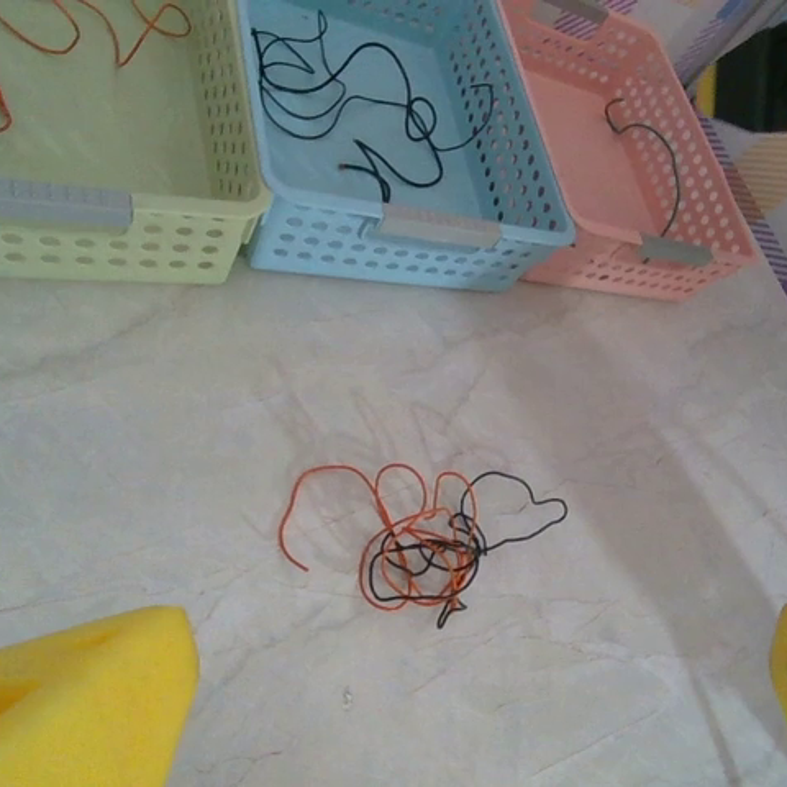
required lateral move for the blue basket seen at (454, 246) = left
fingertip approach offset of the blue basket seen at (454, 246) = 344mm
